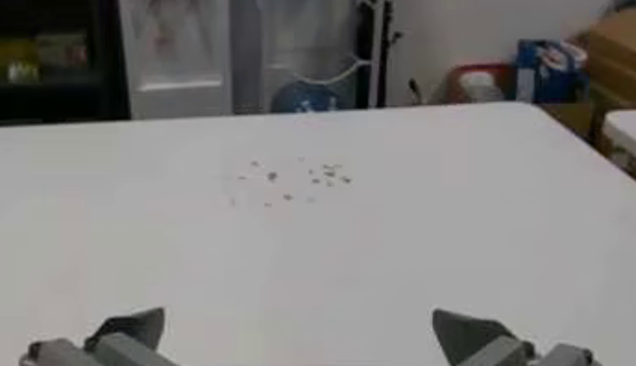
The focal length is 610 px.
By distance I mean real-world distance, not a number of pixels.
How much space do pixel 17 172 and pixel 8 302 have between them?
198mm

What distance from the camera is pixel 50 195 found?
53.1 cm

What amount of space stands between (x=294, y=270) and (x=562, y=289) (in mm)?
191

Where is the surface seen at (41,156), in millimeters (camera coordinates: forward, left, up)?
(596, 282, 27)

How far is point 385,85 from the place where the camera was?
2.12 m

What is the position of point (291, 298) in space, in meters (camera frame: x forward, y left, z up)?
(0.424, 0.020, -0.080)

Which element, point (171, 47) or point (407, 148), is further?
point (171, 47)

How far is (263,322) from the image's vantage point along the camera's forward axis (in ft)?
1.32

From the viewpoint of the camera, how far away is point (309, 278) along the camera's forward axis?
0.44 m

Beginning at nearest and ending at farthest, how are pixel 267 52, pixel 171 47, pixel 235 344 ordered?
pixel 235 344 < pixel 171 47 < pixel 267 52

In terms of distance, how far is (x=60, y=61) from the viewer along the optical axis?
1826mm

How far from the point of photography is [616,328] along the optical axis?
0.41 m

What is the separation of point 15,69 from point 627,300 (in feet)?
5.73

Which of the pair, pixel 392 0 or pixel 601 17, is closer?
pixel 392 0

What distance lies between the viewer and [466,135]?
0.67m

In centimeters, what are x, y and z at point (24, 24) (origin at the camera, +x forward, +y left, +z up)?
(182.3, 92.2, 49.6)

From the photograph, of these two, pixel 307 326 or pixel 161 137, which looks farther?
pixel 161 137

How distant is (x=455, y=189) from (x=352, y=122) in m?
0.17

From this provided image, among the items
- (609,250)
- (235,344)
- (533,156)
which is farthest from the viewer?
(533,156)

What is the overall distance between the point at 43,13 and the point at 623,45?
1.86 meters

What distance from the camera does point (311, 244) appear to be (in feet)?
1.58

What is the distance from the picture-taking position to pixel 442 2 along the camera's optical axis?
2.16 m

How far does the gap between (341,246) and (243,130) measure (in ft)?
0.77
